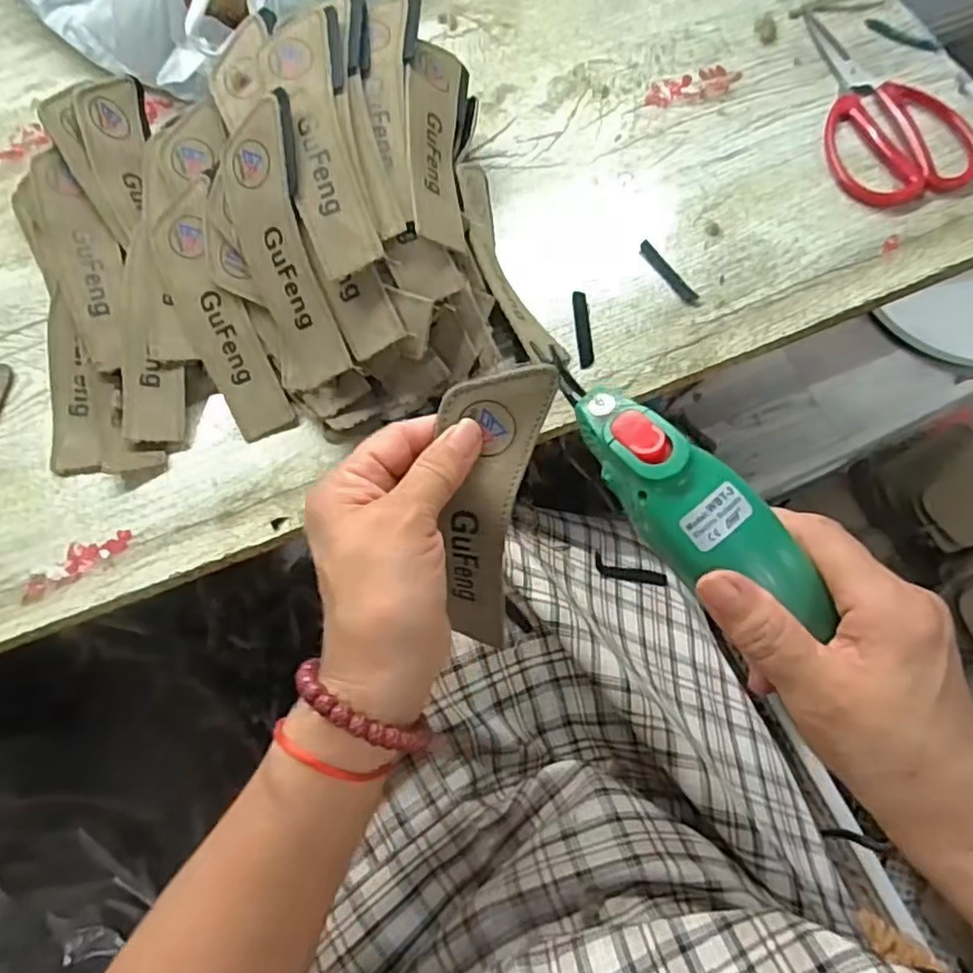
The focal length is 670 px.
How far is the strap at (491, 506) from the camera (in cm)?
30.1
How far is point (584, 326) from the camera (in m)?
0.437
